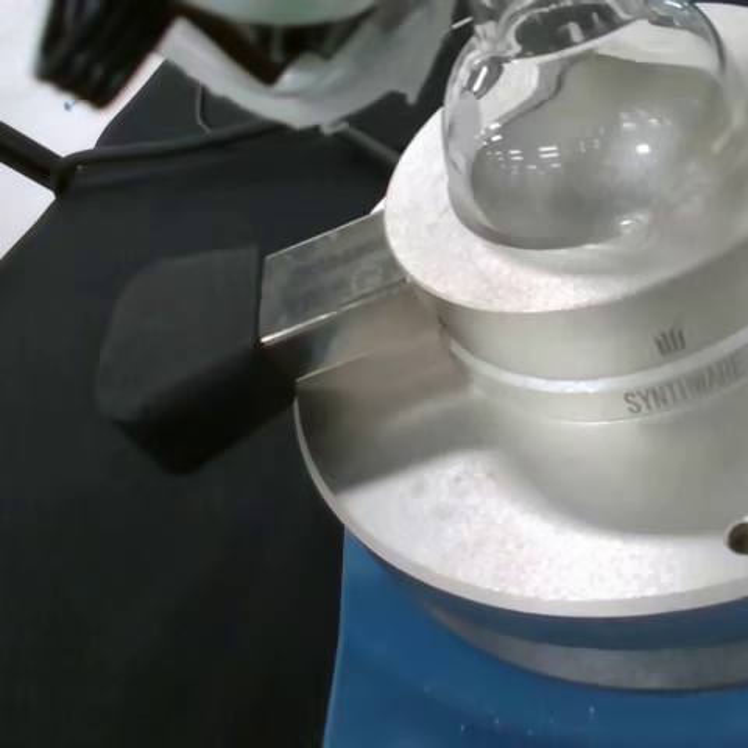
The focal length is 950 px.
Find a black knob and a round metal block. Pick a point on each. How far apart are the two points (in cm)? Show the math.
Black knob: at (179, 359), depth ≈ 16.8 cm
Round metal block: at (625, 326), depth ≈ 14.2 cm
Difference across the image ≈ 7.5 cm
Depth difference = 16.8 − 14.2 = 2.6 cm
Straight-line distance = √(difference across the image² + depth difference²) = √(7.5² + 2.6²) = 7.9 cm
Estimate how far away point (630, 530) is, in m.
0.143
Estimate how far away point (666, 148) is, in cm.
14.3
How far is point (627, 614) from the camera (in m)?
0.133
